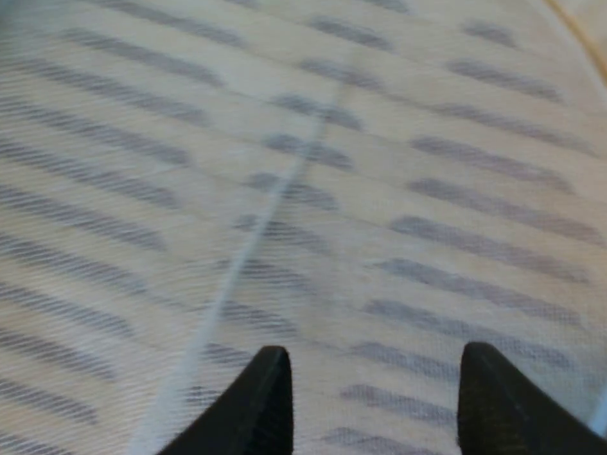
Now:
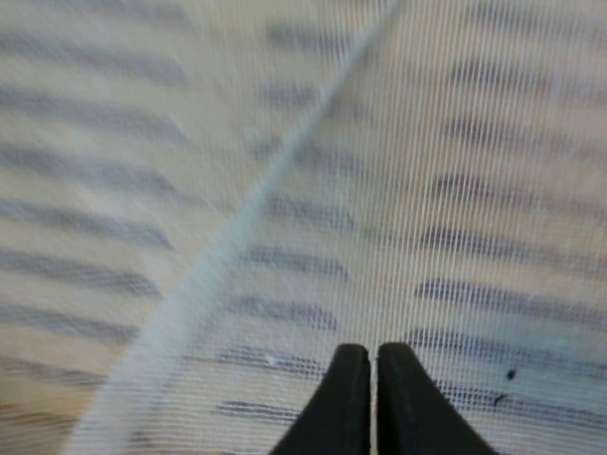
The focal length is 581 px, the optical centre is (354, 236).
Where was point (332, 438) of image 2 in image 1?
on the gripper
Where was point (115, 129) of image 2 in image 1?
[133, 243]
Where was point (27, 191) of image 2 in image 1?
[48, 284]
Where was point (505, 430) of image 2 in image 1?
out of view
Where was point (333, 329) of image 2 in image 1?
hidden
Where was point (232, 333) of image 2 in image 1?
hidden
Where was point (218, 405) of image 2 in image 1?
out of view
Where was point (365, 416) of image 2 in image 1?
on the gripper
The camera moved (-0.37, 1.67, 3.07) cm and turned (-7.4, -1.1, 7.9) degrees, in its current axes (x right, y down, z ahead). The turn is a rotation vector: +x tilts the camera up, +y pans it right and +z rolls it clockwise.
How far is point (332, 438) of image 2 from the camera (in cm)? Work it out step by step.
Same point in image 1: it moves with the camera, so can't triangulate
Depth: about 8.1 cm
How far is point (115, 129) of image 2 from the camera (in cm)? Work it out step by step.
Same point in image 1: (133, 243)
Lens distortion: small
Without the rotation = (133, 243) rotated by (7.4, 1.1, -7.9) degrees = (143, 198)
Disparity in y = 198 - 129 = 69 px
Pixels from centre = 198 - 236 = -38 px
Depth = (focal length * move down - pixels from centre * move ahead) / disparity = (581 * 1.67 - (-38) * 3.07) / 69 = (970.27 - (-116.66)) / 69 = 1086.93 / 69 = 15.8 cm
